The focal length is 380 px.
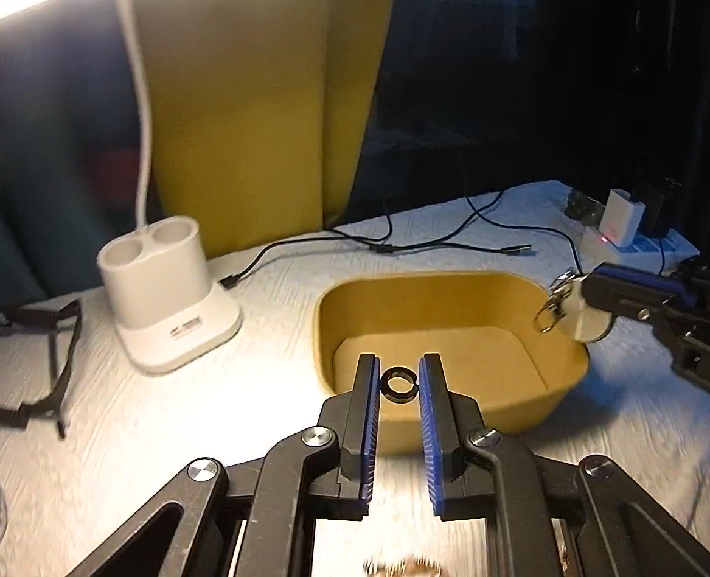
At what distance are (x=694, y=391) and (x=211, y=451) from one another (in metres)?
0.381

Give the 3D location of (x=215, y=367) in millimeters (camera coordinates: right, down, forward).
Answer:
(-104, 59, 261)

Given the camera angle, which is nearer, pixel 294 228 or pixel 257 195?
pixel 257 195

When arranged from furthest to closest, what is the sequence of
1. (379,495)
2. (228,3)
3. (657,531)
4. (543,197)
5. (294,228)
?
(543,197) → (294,228) → (228,3) → (379,495) → (657,531)

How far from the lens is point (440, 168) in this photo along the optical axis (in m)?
0.471

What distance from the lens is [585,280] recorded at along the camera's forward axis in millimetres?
162

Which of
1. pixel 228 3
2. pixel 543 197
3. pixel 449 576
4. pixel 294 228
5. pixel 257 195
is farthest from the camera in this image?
pixel 543 197

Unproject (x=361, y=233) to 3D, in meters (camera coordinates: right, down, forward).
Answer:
(0.007, -0.062, 0.419)

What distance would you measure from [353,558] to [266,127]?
32.7 centimetres

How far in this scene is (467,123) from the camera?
480 millimetres

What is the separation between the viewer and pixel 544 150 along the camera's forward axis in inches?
22.83

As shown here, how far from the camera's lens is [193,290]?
29.2 cm

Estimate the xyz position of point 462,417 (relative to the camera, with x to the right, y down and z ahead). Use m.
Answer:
(0.026, 0.032, 0.085)

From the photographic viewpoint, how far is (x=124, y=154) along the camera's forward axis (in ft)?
0.936

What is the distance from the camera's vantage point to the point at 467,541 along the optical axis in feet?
0.533

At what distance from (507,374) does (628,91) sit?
2.959ft

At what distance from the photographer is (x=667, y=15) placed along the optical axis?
0.480 metres

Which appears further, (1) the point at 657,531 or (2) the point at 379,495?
(2) the point at 379,495

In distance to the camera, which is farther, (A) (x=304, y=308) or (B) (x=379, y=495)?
(A) (x=304, y=308)

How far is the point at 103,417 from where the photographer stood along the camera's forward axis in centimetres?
21.1

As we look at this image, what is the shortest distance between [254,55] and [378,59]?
0.386 feet

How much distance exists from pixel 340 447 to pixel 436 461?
0.070 feet

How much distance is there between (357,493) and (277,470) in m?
0.016
